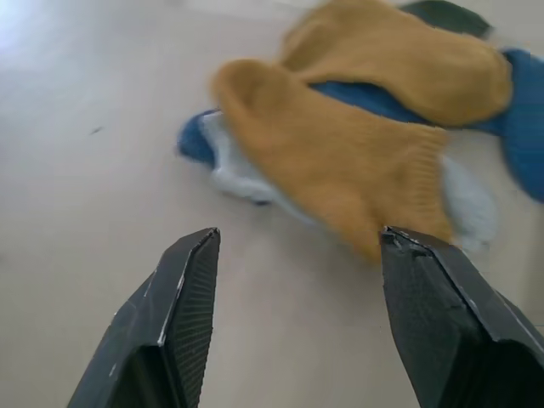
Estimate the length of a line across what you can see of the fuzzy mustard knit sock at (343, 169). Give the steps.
Actual size ~ 13.2 cm
Endpoints: (229, 125), (442, 208)
Apparent size = sqrt((442 - 229)**2 + (208 - 125)**2) = 229 px
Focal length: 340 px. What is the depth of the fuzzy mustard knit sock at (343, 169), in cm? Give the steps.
Distance = focal length * actual size / apparent size = 340 * 13.2 / 229 = 19.6 cm
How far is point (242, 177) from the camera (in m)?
0.211
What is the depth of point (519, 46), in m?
0.260
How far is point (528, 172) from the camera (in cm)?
19.0
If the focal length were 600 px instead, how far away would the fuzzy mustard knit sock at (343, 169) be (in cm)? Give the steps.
Distance = focal length * actual size / apparent size = 600 * 13.2 / 229 = 34.6 cm
